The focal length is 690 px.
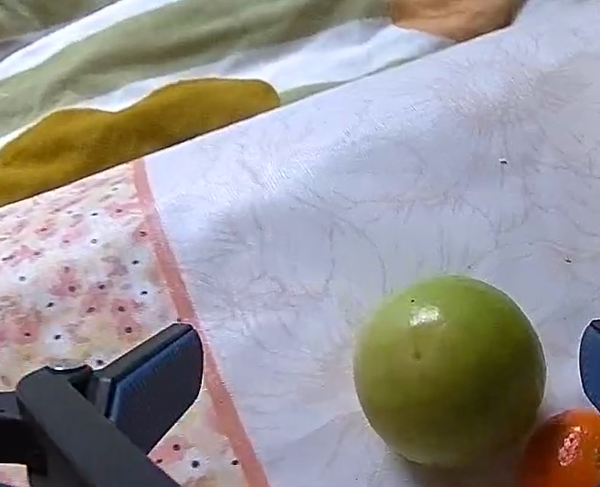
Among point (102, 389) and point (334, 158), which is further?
point (334, 158)

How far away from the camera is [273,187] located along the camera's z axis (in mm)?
255

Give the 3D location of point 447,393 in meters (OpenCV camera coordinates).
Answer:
(0.036, 0.038, 0.166)

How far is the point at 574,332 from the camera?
0.21m

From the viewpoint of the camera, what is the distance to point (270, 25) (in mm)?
546

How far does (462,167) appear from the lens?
252 millimetres

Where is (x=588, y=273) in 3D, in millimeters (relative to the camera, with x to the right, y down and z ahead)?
(99, 12, 223)

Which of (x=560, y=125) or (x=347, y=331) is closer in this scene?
(x=347, y=331)

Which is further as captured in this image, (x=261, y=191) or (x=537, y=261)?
(x=261, y=191)

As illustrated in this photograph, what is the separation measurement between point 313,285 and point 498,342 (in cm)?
7.9

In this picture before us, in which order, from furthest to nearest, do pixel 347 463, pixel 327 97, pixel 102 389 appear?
1. pixel 327 97
2. pixel 347 463
3. pixel 102 389

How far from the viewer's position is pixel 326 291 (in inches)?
9.12

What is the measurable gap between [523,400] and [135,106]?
16.60 inches

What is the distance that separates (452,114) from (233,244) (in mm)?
101

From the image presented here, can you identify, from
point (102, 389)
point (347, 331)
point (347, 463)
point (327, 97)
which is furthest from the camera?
point (327, 97)

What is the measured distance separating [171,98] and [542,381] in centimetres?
40.8

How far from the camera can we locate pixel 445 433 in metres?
0.17

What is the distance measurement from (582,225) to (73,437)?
0.20m

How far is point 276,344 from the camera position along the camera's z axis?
0.22 m

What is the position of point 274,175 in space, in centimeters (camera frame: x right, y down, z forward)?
(-1.0, -2.5, 25.9)

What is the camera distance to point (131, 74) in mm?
546

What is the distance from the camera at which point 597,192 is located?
24.0 cm

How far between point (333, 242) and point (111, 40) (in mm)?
402
